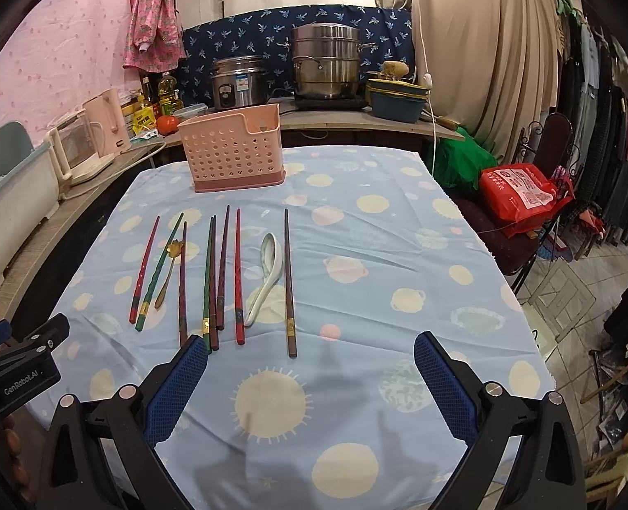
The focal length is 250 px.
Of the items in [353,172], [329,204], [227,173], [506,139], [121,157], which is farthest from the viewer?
[506,139]

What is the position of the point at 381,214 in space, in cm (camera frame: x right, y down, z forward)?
(10.3, -6.3, 38.0)

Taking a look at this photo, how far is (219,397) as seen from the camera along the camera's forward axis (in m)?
0.188

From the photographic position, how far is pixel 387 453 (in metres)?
0.150

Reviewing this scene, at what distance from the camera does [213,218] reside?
39.2 cm

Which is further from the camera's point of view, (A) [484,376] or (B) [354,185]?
(B) [354,185]

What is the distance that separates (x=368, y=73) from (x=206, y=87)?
0.857 m

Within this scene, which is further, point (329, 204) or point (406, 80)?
point (406, 80)

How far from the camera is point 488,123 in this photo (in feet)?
3.248

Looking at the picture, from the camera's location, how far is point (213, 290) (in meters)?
0.277

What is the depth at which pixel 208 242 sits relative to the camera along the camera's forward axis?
0.349m

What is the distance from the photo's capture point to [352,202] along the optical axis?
407mm

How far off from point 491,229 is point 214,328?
987 millimetres

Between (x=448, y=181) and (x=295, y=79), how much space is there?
0.750m

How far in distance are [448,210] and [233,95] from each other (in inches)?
37.31

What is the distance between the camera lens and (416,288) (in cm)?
27.3

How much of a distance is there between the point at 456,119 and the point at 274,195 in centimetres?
118.1

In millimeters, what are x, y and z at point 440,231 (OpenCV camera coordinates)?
(190, -36, 350)

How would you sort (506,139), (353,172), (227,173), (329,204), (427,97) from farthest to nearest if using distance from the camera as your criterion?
(506,139), (427,97), (353,172), (227,173), (329,204)

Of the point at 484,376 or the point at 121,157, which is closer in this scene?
the point at 484,376

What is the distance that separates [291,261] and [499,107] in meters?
1.372

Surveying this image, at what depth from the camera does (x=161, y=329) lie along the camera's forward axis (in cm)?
24.0

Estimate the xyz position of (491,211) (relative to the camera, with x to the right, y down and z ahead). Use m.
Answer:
(0.717, -0.185, 0.839)
